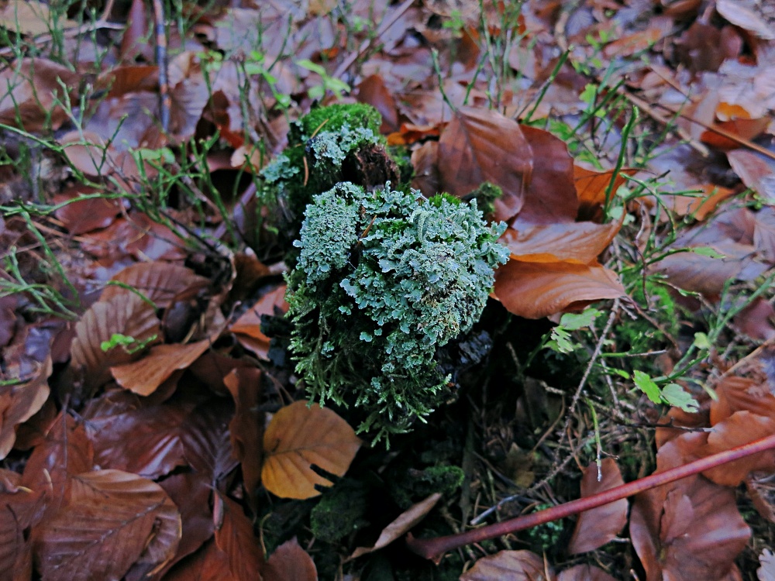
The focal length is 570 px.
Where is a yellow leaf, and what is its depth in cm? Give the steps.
Position in the image: (305, 449)
Edges: (266, 487), (339, 417)
Span in the image = sqrt((339 - 266)^2 + (487 - 417)^2) = 101 px
Real span: about 5.6 cm
Distance from the camera = focal length * real span / span in the image = 570 * 5.6 / 101 = 31.6 cm
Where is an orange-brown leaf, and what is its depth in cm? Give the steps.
Position in the image: (552, 287)
Edges: (495, 288), (621, 285)
Span in the image = sqrt((621 - 495)^2 + (288 - 285)^2) = 126 px
Real span: about 6.2 cm
Distance from the camera = focal length * real span / span in the image = 570 * 6.2 / 126 = 28.0 cm
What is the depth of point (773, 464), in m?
0.305
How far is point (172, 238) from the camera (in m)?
0.437
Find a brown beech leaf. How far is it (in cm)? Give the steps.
Position in the image: (246, 424)
Edges: (243, 369), (253, 505)
Span in the image = sqrt((253 - 243)^2 + (505 - 369)^2) = 136 px
Real span: about 7.9 cm
Distance from the camera = focal length * real span / span in the image = 570 * 7.9 / 136 = 33.1 cm
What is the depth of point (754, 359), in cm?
36.4
